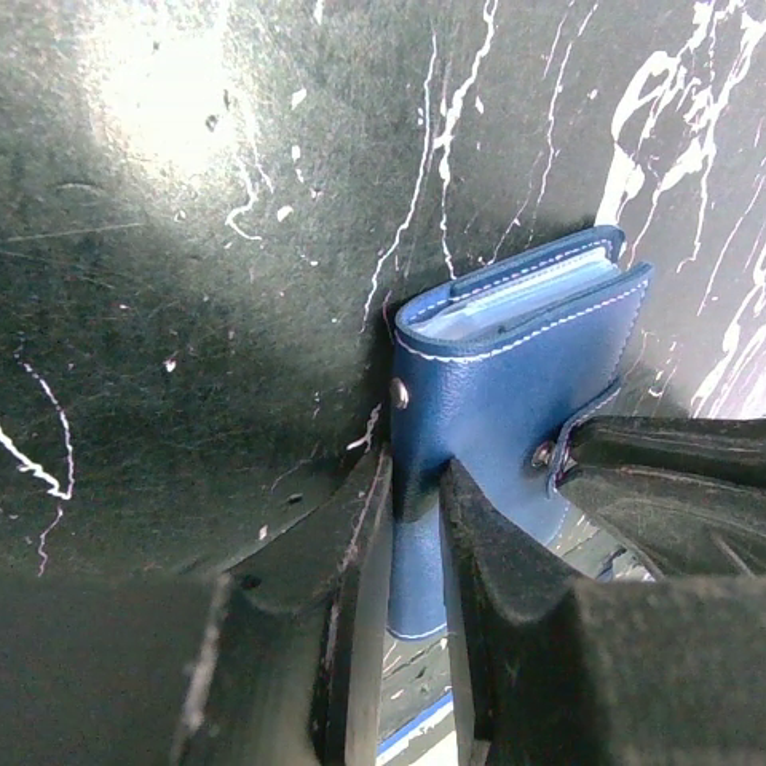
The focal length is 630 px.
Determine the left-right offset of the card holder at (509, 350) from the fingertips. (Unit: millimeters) right by 19
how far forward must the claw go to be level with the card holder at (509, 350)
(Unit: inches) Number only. 0.2
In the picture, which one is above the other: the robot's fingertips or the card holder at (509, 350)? the card holder at (509, 350)
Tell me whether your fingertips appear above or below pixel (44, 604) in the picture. above
